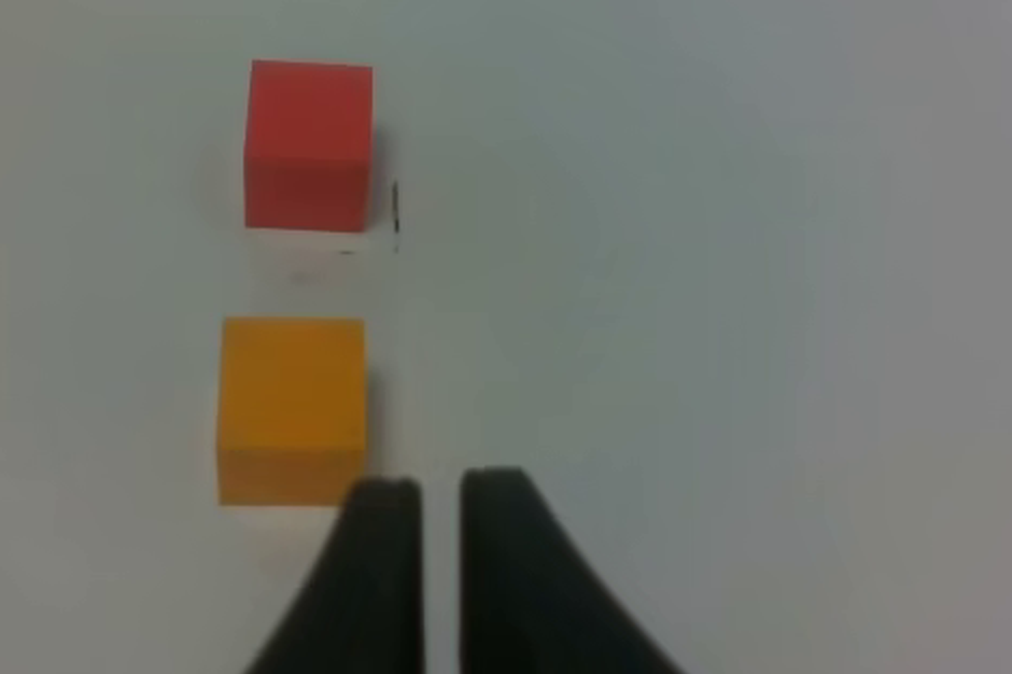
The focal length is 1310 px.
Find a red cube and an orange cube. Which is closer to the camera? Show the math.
Red cube: at (306, 156), depth: about 40.8 cm
Orange cube: at (291, 375), depth: about 36.0 cm
Compare the depths: 36.0 < 40.8
Closer to the camera: orange cube
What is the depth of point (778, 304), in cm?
43.3
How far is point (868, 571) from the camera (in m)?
0.377
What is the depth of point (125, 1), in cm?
49.8
